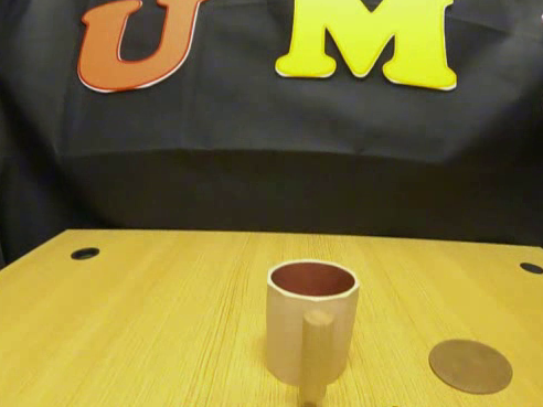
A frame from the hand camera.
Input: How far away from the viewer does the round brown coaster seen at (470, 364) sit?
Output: 0.266m
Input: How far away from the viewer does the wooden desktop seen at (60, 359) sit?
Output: 0.269m
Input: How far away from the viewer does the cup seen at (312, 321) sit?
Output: 0.207m
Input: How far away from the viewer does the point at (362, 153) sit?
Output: 0.637m
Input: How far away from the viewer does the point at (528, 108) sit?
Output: 0.580m
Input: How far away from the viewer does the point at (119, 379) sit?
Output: 0.248m
